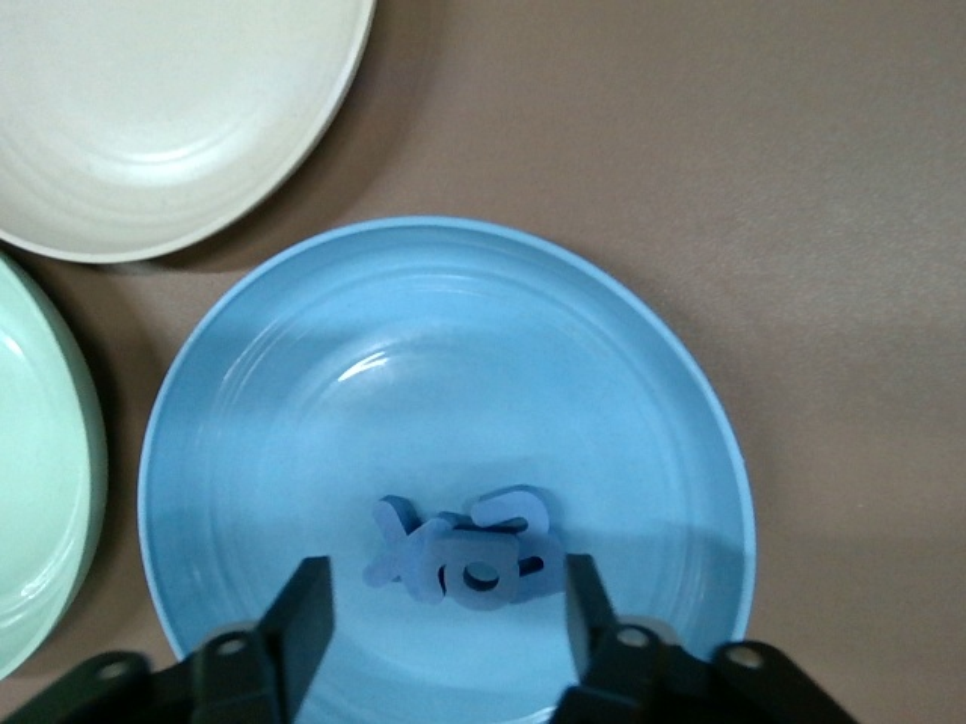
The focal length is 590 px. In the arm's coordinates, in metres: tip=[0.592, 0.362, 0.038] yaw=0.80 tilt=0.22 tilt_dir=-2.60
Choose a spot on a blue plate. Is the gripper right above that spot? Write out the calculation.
Blue plate: pixel (453, 347)
Spot straight below the gripper: (464, 550)
Error right in the picture ≈ -0.005 m
Error up in the picture ≈ 0.063 m
Picture right, in the arm's axes = (cos(yaw), sin(yaw)) = (cos(0.80), sin(0.80)) = (0.697, 0.717)
Picture up, in the arm's axes = (-sin(yaw), cos(yaw)) = (-0.717, 0.697)
Move = error right * picture right + error up * picture up = -0.005 * (0.697, 0.717) + 0.063 * (-0.717, 0.697) = (-0.049, 0.040) m
Goal = tip + move = (0.592, 0.362) + (-0.049, 0.040) = (0.543, 0.402) m
Distance to move = sqrt((-0.049)^2 + 0.040^2) = 0.063 m
Lined up (within 0.02 m)? 0.063 >= 0.02, so no
